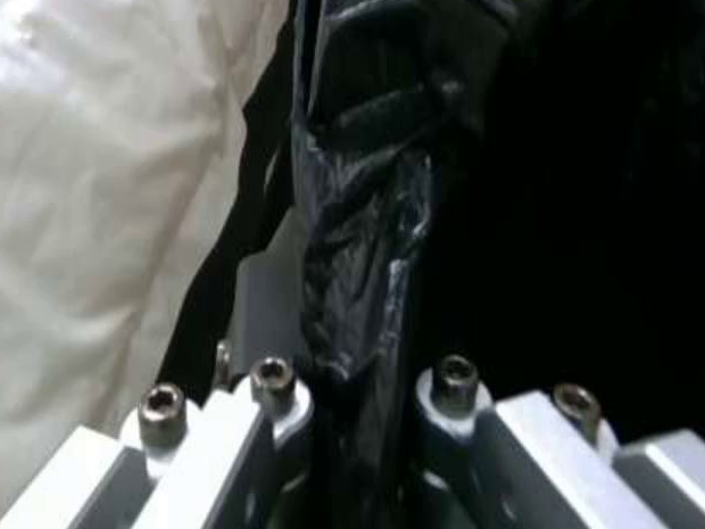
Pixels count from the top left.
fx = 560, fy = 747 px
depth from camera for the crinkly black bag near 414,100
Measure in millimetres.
Estimated at 116 mm.

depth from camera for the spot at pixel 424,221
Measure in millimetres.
Estimated at 111 mm.

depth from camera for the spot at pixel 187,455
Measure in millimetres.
Estimated at 83 mm.

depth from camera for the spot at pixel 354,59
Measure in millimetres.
Estimated at 115 mm.

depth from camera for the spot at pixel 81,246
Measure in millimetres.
Estimated at 357 mm.

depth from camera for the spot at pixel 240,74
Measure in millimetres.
Estimated at 627 mm.

